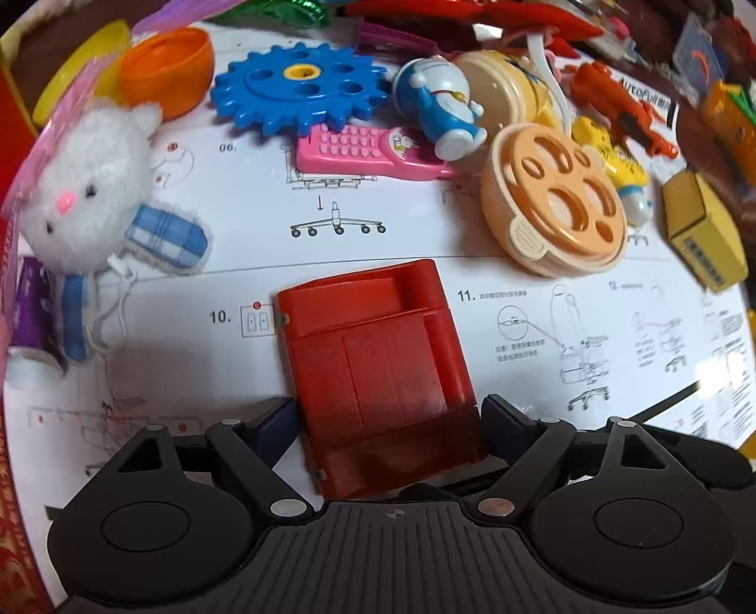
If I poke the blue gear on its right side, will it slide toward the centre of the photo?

No

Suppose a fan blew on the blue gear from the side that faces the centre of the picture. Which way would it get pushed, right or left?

Left

